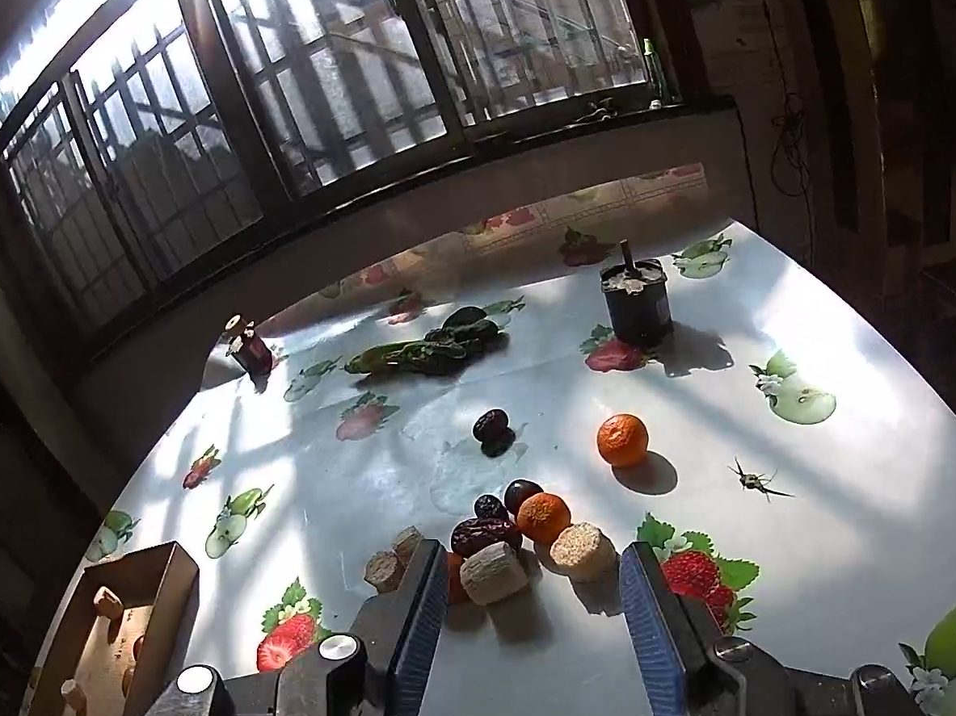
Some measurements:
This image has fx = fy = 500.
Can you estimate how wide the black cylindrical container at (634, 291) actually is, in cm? 5.5 cm wide.
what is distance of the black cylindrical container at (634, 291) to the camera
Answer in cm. Roughly 41.1 cm.
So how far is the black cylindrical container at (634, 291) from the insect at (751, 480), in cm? 20.2 cm
